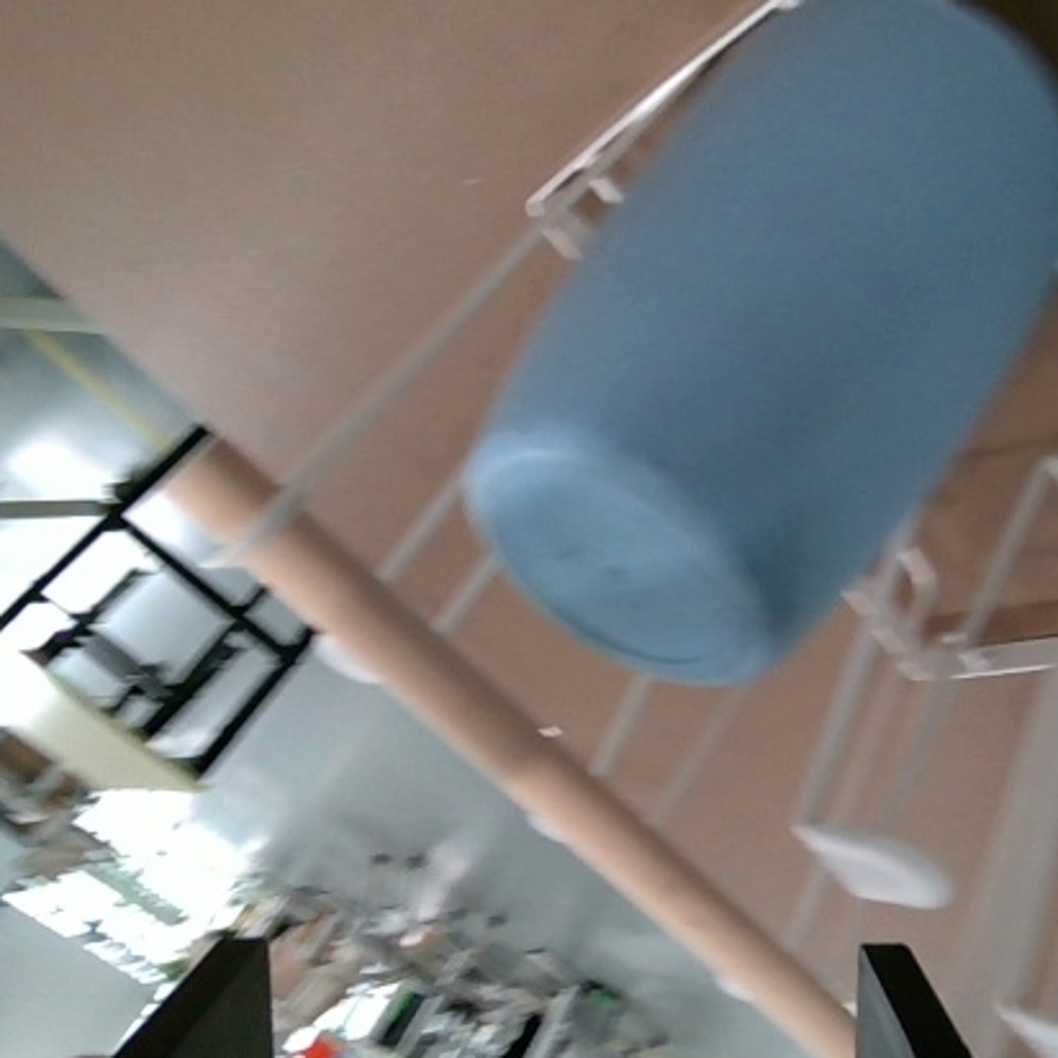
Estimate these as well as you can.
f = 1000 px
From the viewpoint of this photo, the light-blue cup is 15.6 cm away.
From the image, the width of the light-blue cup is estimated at 7.5 cm.
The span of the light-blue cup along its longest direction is 13.7 cm.
